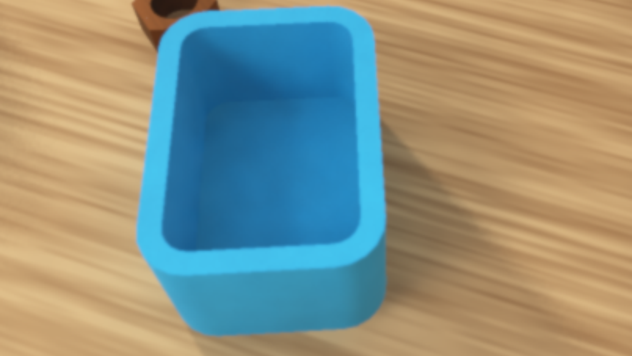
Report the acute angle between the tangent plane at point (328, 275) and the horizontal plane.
roughly 89 degrees
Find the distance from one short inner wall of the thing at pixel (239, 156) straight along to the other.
roughly 7.1cm
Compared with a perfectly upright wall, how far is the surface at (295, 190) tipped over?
roughly 90 degrees
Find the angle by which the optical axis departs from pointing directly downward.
roughly 31 degrees
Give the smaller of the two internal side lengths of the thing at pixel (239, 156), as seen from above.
roughly 4.9cm
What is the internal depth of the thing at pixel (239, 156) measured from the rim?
roughly 3.7cm
